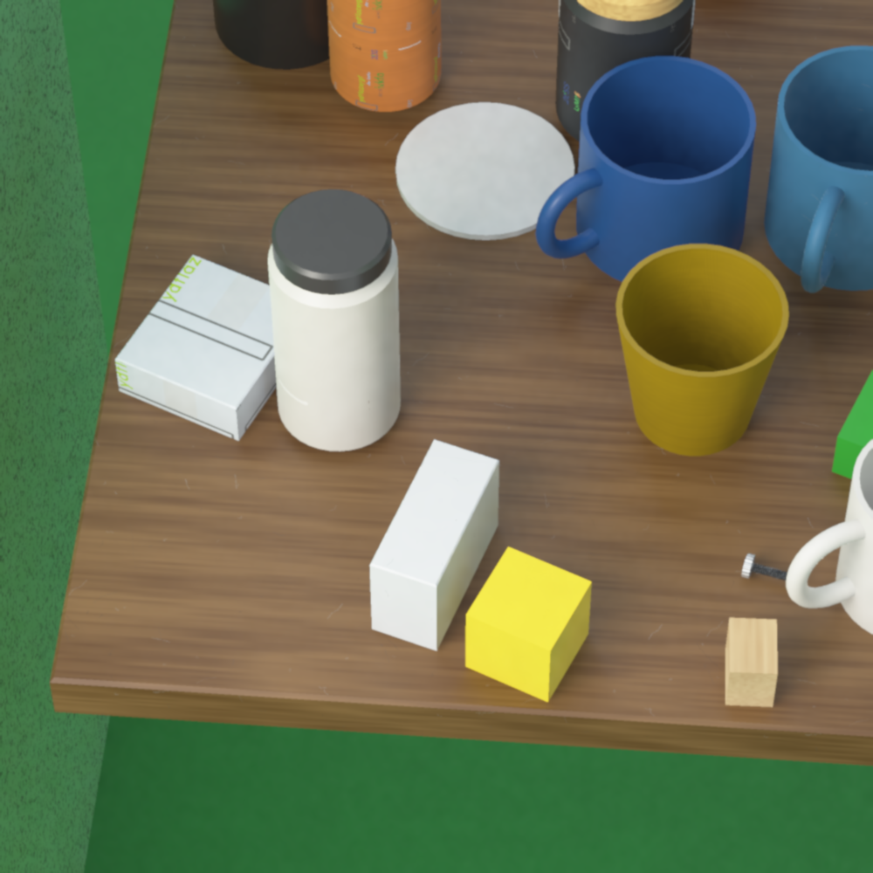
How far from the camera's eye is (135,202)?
2.743m

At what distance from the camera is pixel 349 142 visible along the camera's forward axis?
68.40 inches

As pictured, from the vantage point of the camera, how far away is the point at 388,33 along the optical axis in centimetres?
169.5

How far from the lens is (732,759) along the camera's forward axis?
2401 mm

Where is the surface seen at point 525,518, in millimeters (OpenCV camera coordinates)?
(44, 41, 1583)

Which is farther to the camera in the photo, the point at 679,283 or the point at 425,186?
the point at 425,186

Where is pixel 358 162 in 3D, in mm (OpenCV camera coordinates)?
(-42, -149, 1728)

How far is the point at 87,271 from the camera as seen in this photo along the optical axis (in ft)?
7.209

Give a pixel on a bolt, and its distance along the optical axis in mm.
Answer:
(760, 569), 1555 mm

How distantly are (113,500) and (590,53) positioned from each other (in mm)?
346

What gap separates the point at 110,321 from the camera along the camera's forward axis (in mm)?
2663

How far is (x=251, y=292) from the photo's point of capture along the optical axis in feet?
5.371

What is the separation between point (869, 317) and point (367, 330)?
11.40 inches

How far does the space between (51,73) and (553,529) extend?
59.5 cm

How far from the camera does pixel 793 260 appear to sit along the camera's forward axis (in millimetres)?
1675

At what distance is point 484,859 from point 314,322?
35.82 inches

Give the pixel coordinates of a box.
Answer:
(204, 349)

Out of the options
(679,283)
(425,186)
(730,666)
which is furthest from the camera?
(425,186)

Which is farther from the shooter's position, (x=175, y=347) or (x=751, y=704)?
(x=175, y=347)
